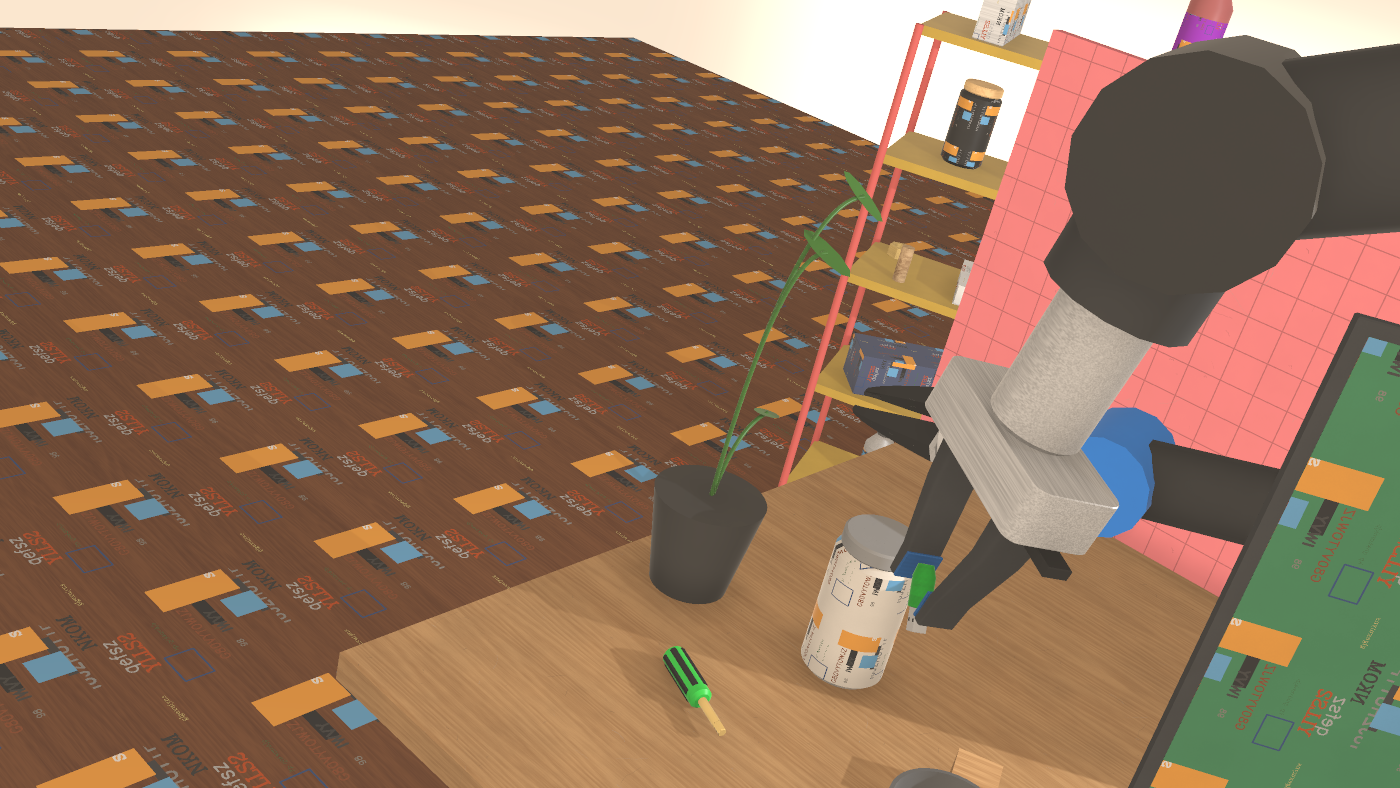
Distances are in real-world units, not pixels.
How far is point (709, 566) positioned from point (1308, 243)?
681mm

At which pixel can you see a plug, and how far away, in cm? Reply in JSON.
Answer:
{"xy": [918, 593], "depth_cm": 67.5}

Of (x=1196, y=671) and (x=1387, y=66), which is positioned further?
(x=1196, y=671)

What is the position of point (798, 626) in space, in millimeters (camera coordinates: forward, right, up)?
(1236, 89, -211)

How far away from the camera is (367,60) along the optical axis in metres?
5.403

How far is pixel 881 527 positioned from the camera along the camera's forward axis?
114.8 cm

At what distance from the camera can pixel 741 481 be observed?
1.257 m

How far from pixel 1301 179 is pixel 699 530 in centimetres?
74.4

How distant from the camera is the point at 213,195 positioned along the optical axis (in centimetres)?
377.2

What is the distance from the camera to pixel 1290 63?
0.525 meters

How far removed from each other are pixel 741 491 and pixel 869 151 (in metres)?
4.943

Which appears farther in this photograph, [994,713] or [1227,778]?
[994,713]

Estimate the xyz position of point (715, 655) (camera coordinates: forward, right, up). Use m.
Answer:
(1.167, 0.013, -0.224)

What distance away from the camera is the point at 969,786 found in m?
0.932

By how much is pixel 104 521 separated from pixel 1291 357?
1.906 metres

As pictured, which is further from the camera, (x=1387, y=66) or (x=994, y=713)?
(x=994, y=713)

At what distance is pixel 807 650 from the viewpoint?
1.174 meters

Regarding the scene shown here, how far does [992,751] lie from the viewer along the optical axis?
1.137 meters
